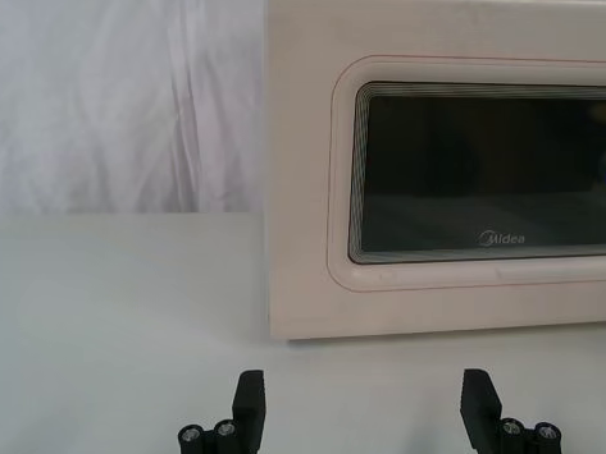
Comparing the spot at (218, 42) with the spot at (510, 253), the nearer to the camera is the spot at (510, 253).
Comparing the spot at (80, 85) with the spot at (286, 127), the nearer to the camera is the spot at (286, 127).
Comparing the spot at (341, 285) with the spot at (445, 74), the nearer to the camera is the spot at (445, 74).
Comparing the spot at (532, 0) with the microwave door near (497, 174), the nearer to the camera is the spot at (532, 0).
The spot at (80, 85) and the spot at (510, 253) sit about 55.4 cm from each other.
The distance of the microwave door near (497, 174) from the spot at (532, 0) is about 11.1 cm.
